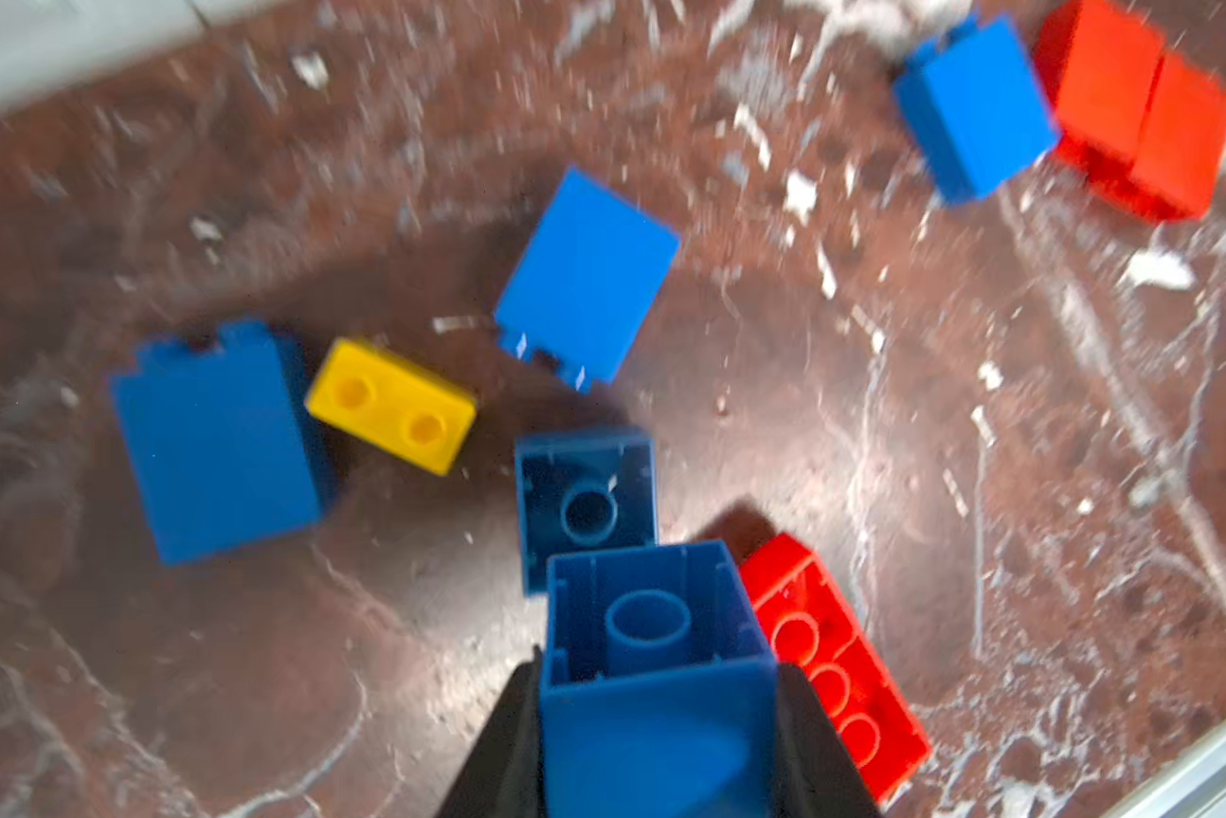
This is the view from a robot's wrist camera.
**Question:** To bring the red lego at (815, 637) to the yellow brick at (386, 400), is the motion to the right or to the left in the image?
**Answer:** Left

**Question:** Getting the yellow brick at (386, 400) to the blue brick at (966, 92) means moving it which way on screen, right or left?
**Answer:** Right

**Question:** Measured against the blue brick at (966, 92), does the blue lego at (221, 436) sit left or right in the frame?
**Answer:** Left

